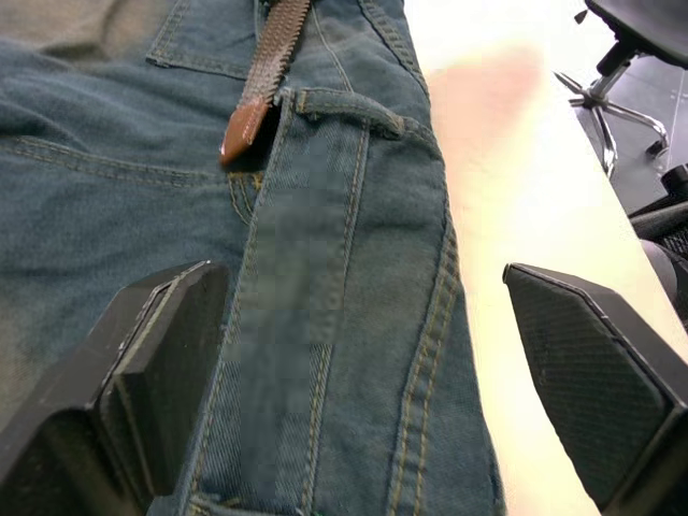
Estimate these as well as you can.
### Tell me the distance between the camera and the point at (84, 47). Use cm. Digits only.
22.0

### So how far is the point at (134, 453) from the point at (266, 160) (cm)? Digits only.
16.9

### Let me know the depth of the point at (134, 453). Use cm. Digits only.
6.2

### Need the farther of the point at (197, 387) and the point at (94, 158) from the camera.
point at (94, 158)

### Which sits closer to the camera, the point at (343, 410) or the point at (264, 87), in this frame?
point at (343, 410)

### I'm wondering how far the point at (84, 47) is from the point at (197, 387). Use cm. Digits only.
22.1

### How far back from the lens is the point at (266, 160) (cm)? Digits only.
21.2

